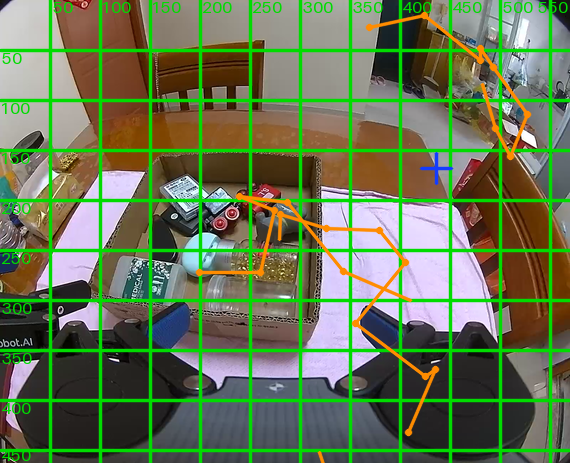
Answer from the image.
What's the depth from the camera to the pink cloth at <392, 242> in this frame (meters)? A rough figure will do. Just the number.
0.36
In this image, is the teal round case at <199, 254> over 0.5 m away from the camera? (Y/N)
N
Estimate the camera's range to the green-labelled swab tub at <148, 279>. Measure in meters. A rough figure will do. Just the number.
0.27
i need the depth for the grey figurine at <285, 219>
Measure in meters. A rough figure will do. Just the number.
0.32
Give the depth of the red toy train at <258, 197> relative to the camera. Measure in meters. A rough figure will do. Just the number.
0.35
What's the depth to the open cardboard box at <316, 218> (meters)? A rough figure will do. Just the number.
0.30
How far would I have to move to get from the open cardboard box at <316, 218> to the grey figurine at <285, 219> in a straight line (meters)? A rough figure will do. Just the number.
0.04
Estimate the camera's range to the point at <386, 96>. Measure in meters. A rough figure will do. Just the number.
2.35
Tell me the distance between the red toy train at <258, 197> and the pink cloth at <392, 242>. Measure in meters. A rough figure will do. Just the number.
0.20
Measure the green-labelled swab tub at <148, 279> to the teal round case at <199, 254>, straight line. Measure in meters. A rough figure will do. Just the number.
0.07
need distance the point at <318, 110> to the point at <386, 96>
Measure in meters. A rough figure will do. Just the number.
1.05
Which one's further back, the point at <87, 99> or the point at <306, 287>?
point at <87, 99>
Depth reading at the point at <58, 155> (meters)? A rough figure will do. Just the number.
1.01
